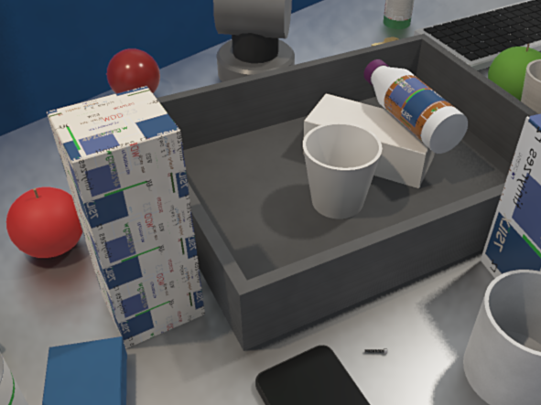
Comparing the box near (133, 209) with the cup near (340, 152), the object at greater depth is the cup.
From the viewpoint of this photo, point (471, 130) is 29.8 in away.
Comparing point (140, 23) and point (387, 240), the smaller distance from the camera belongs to point (387, 240).
